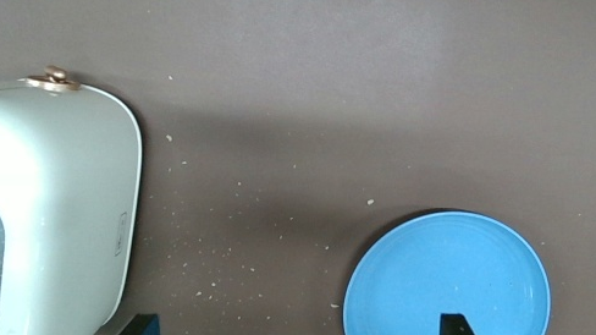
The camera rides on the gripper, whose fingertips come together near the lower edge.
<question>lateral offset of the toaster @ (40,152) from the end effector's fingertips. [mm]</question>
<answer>left 164</answer>
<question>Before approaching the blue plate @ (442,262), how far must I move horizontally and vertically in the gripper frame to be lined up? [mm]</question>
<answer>right 117, then down 77</answer>
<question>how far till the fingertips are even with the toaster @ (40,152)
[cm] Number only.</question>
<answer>12.2</answer>
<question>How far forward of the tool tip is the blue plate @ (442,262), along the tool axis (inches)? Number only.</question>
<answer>11.3</answer>
